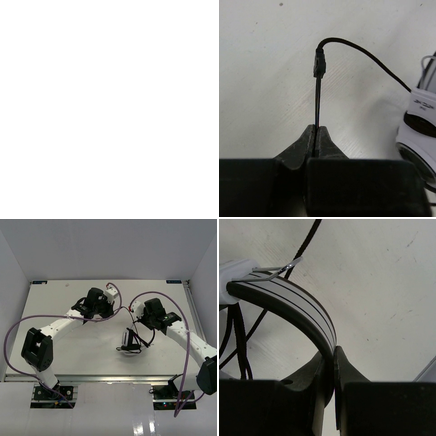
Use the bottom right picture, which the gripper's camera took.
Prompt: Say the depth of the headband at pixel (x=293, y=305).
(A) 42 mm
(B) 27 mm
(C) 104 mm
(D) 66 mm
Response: (C) 104 mm

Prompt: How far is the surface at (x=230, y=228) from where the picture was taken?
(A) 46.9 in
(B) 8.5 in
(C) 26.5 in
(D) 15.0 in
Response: (B) 8.5 in

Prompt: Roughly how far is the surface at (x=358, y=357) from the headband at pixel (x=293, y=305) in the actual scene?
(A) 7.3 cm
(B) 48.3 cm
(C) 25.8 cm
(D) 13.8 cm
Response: (C) 25.8 cm

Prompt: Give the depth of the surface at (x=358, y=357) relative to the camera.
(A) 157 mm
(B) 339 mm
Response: (B) 339 mm

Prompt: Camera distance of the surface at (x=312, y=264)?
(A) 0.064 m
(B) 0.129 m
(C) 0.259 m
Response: (C) 0.259 m

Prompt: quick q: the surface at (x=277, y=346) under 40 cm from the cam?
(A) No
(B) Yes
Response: (B) Yes

